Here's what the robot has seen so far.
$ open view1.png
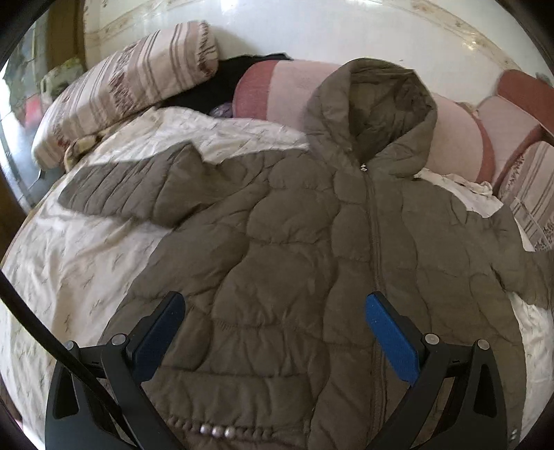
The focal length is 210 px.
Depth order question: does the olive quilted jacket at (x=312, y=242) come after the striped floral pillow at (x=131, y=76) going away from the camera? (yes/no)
No.
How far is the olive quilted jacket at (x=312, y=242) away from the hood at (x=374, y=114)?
About 32.1 cm, straight-line.
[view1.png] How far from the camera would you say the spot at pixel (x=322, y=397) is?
It's about 12.7 cm away.
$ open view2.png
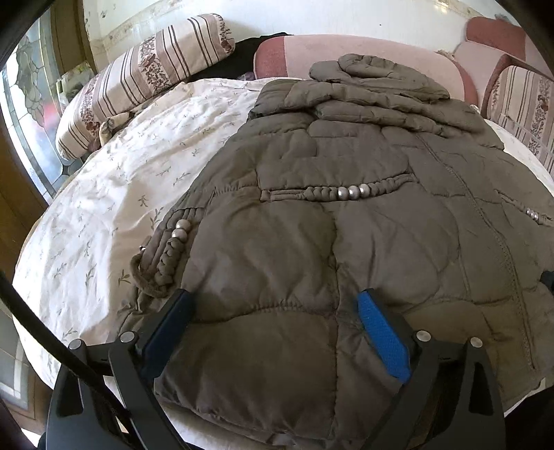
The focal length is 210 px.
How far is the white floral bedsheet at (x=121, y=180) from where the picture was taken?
Looks like 26.1 cm.
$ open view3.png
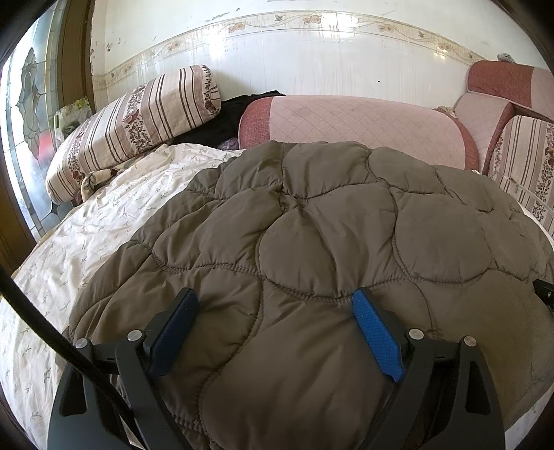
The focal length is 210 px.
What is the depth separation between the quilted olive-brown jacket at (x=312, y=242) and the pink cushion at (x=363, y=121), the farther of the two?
35.6 cm.
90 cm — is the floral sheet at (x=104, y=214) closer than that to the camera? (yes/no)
Yes.
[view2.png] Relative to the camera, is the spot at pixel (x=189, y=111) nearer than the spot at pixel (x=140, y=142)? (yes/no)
No.
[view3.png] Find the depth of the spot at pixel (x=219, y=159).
The spot at pixel (x=219, y=159) sits about 54.4 cm away.
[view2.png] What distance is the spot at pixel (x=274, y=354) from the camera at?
That's 8.5 cm.
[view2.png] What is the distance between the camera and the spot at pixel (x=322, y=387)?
7.5 cm from the camera.
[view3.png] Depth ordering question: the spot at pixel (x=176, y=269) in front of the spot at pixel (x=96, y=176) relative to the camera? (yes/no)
Yes.
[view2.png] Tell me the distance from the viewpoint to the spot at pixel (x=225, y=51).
Looks like 48.6 cm.
